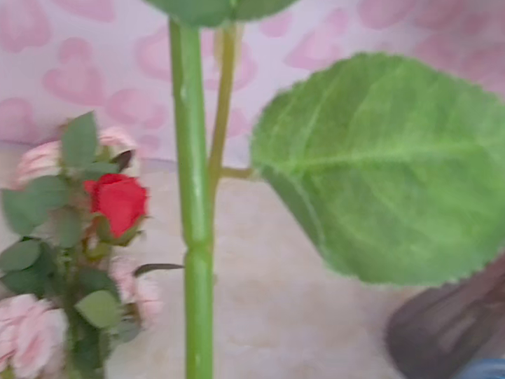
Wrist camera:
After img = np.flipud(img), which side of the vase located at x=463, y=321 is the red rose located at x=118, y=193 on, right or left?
Left
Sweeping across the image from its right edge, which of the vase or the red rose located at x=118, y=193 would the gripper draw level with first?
The vase
